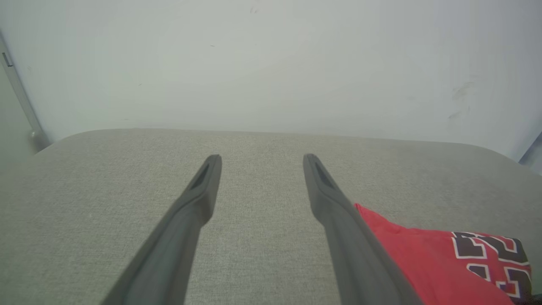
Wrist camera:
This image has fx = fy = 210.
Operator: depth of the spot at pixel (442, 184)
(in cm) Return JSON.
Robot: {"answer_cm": 34.8}
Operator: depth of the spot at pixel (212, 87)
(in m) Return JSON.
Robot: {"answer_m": 0.608}
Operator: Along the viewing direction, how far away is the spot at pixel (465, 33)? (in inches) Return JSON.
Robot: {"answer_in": 23.5}
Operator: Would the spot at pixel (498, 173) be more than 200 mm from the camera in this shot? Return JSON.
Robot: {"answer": true}
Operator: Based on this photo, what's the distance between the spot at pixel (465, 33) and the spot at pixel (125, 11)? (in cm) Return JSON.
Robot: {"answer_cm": 95.7}
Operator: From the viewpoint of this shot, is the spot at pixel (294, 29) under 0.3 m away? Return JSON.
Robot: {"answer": false}
